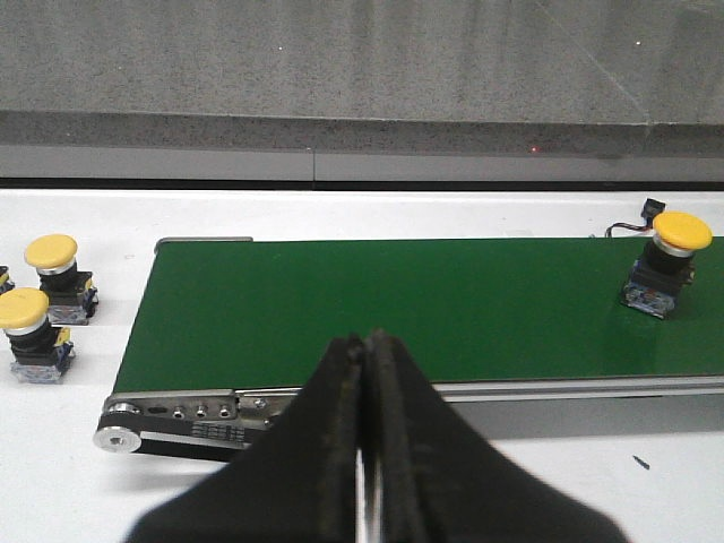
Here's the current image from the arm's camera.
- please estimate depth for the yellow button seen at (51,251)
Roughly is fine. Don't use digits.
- Seventeen inches
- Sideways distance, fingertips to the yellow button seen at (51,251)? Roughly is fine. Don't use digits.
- Nine inches left
